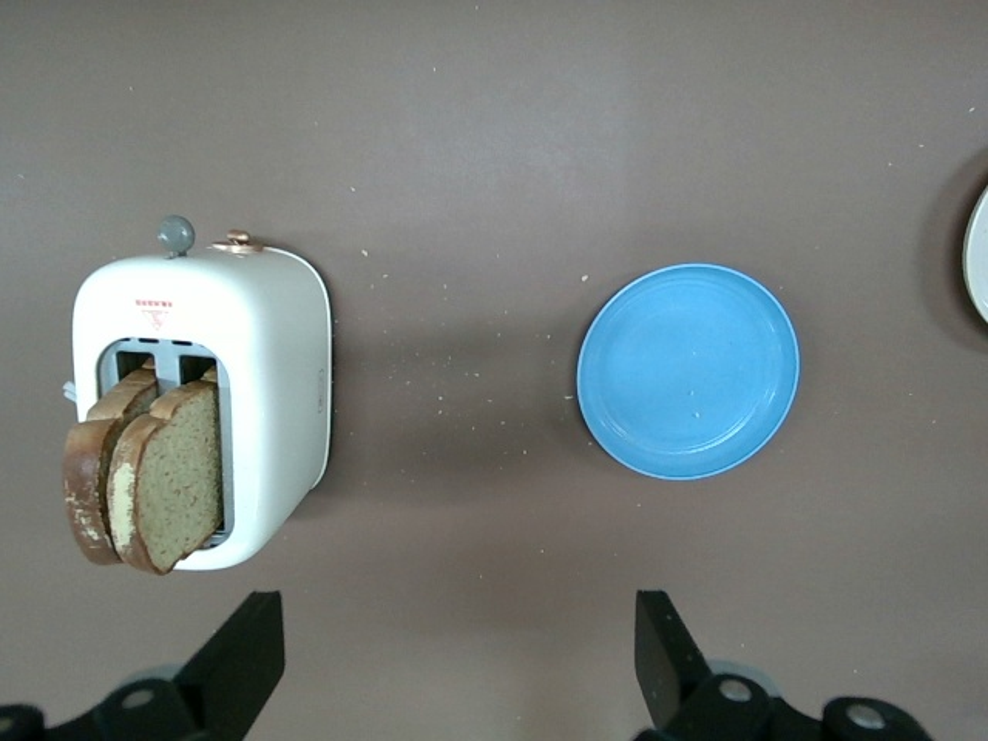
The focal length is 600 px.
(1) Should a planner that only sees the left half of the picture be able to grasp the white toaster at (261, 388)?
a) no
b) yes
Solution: b
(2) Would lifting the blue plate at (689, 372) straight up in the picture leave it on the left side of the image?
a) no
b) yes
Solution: a
